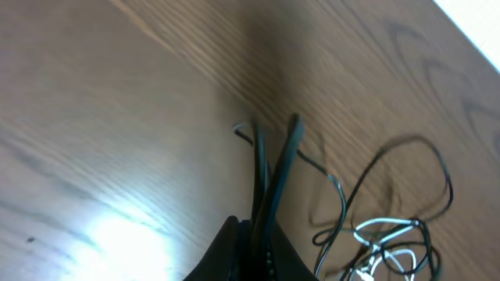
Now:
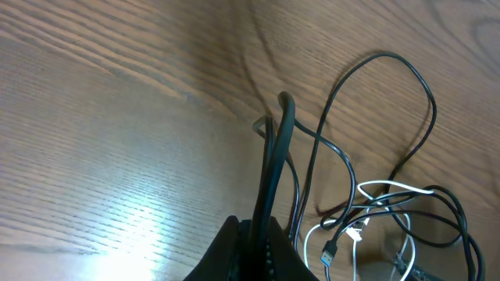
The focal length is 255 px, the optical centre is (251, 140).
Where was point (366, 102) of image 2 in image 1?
[404, 172]
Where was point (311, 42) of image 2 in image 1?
[375, 114]
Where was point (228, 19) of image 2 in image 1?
[322, 80]
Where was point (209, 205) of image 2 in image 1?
hidden
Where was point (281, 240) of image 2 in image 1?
on the gripper
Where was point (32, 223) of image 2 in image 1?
[132, 192]
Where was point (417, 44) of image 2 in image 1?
[452, 139]
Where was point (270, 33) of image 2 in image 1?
[348, 99]
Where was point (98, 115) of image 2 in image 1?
[210, 122]
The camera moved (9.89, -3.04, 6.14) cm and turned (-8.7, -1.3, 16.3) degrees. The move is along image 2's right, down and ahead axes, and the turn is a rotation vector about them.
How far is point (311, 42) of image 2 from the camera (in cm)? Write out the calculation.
Same point in image 1: (375, 114)
Lens distortion: small
With the camera's turn undone = (375, 114) rotated by (8.7, 1.3, -16.3) degrees = (369, 37)
Disparity in x = 369 − 311 = 58 px
Pixels from centre = 369 − 251 = 118 px
Depth = (focal length × move right − pixels from centre × move ahead) / disparity = (255 × 9.89 − 118 × 6.14) / 58 = (2521.95 − 724.52) / 58 = 1797.43 / 58 = 31.0 cm
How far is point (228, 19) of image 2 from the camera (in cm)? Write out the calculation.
Same point in image 1: (322, 80)
Lens distortion: small
With the camera's turn undone = (322, 80) rotated by (8.7, 1.3, -16.3) degrees = (306, 17)
Disparity in x = 306 − 228 = 78 px
Pixels from centre = 306 − 251 = 55 px
Depth = (focal length × move right − pixels from centre × move ahead) / disparity = (255 × 9.89 − 55 × 6.14) / 78 = (2521.95 − 337.7) / 78 = 2184.25 / 78 = 28.0 cm
